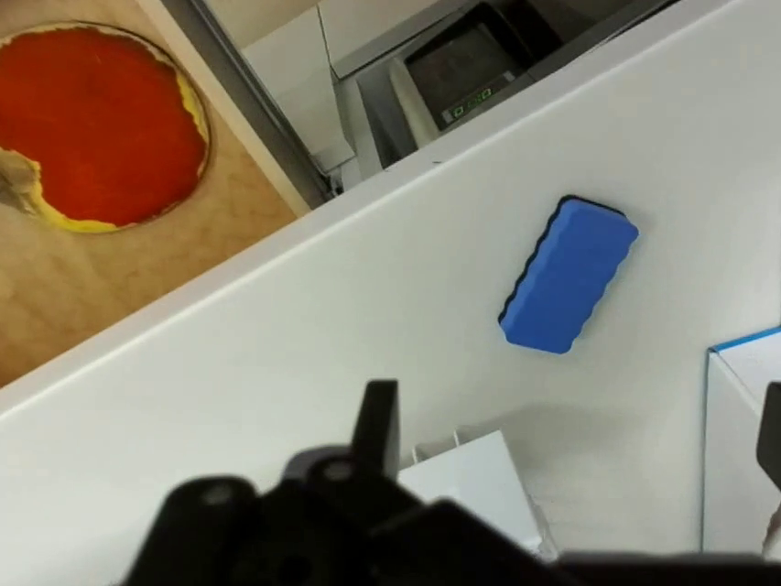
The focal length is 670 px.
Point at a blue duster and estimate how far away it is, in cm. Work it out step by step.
Location: (569, 274)
Endpoints: (530, 348), (604, 205)
Apparent size = √((604 - 530)² + (348 - 205)²) = 161 px
Actual size ≈ 10.9 cm
Distance from the camera = focal length × actual size / apparent size = 670 × 10.9 / 161 = 45.4 cm
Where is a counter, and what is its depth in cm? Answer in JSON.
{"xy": [300, 330], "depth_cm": 44.6}
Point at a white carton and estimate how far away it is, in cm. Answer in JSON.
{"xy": [736, 458], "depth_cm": 54.6}
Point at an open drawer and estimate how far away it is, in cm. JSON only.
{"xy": [155, 256], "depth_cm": 56.8}
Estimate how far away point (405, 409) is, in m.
0.505
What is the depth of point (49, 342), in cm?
59.7
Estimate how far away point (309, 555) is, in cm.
11.4
